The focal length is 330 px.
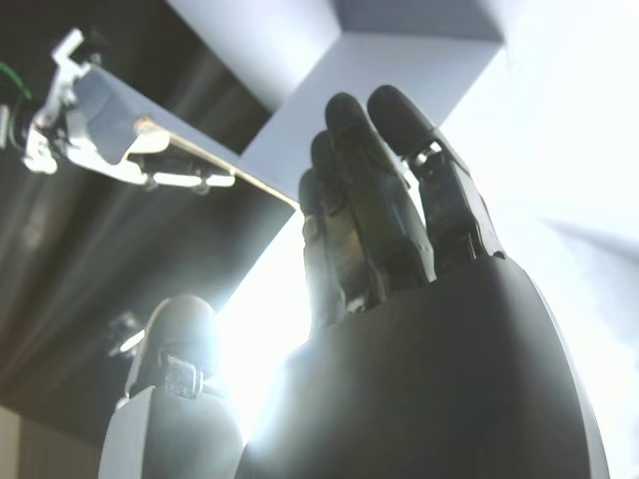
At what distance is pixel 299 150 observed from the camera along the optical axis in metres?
0.292

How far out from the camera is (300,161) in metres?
0.283
